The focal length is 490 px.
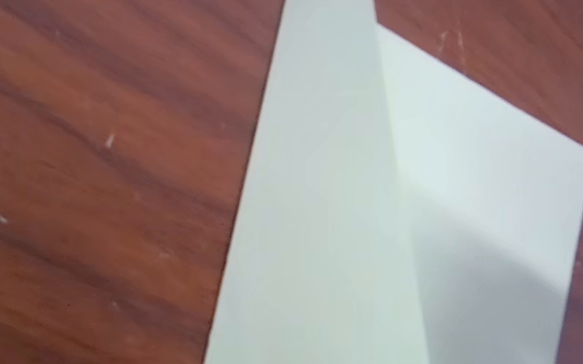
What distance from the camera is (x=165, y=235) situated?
93 mm

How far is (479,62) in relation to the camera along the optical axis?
0.149 meters

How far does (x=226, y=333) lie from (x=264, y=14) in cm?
6.4

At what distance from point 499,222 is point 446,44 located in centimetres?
4.7

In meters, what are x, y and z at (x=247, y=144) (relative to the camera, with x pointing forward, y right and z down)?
(0.106, -0.010, -0.007)

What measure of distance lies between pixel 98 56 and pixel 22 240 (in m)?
0.035

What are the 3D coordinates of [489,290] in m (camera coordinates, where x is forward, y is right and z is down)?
(0.145, 0.052, 0.029)

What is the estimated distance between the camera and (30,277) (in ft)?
0.255

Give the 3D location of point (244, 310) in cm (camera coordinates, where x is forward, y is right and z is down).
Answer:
(10.1, -1.0, 2.6)

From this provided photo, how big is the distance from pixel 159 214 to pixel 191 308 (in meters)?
0.019

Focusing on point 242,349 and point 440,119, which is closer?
point 242,349

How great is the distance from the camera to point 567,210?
16.8 centimetres

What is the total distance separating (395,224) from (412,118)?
0.025m

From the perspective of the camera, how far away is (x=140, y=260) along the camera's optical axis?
0.090 metres

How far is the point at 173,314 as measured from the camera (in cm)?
9.2

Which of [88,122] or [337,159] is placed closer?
[88,122]

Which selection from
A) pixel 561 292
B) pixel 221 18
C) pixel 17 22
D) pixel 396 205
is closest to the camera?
pixel 17 22

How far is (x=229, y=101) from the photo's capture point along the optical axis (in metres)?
0.104

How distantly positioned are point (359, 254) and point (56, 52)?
0.253ft

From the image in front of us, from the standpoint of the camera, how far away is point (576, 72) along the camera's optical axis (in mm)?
174

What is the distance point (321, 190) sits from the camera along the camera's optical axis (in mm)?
115

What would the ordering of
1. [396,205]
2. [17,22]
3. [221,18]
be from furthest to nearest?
[396,205]
[221,18]
[17,22]

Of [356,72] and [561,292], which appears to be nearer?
[356,72]
